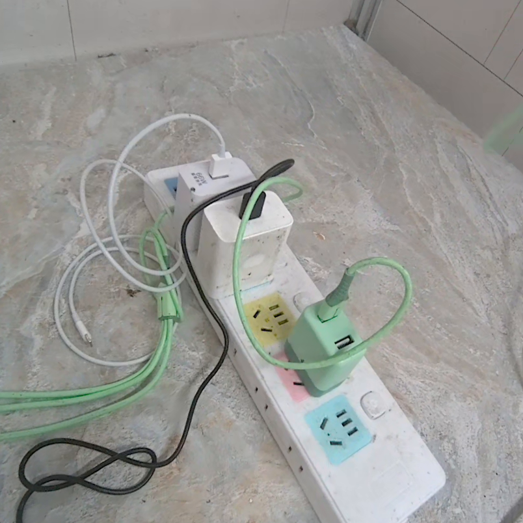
Query: Find a white charger and give the pixel. Write 'null' for anything that's not in the picture.
Result: (x=252, y=245)
Query: what depth is the free yellow socket at
Write 'null' for anything that's not in the picture.
Result: 30.8 centimetres
